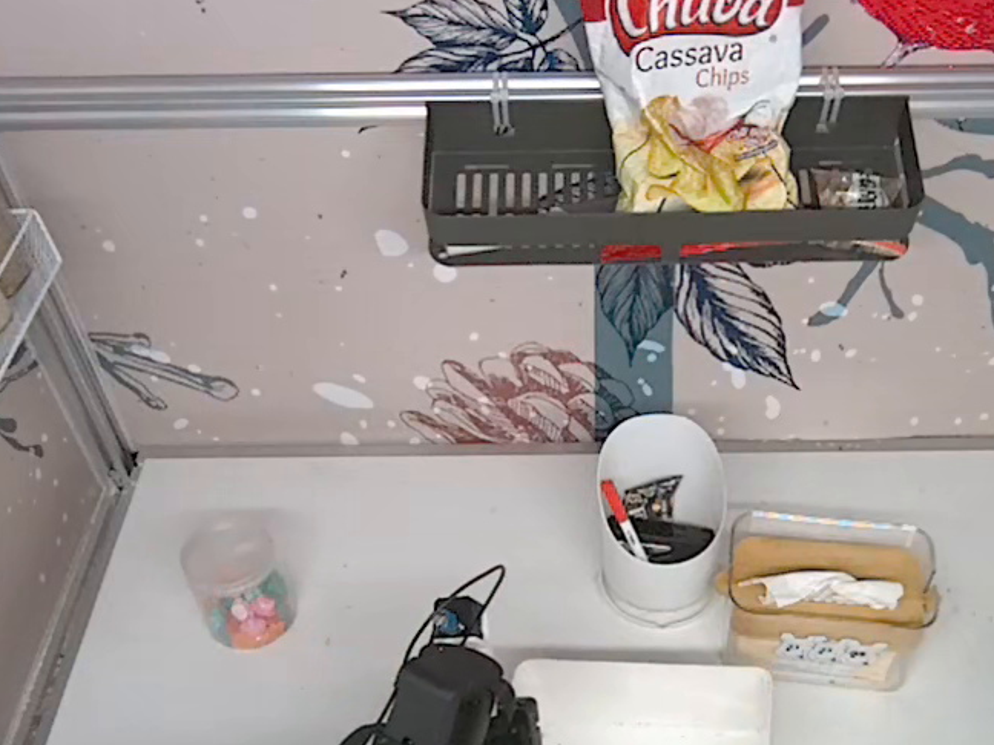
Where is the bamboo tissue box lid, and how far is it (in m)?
(901, 561), 1.031 m
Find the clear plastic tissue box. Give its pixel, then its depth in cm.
(810, 600), 94.9 cm
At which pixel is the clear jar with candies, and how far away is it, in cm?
(250, 598), 106.6 cm
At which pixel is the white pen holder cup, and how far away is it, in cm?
(660, 477), 105.1 cm
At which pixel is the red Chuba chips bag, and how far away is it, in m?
(698, 25), 0.818 m
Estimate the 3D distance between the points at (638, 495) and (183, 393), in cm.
53.3
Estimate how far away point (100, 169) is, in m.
1.02
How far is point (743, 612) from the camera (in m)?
0.98
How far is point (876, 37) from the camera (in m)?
0.95
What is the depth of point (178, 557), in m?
1.03
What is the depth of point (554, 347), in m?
1.20
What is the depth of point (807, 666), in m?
1.02
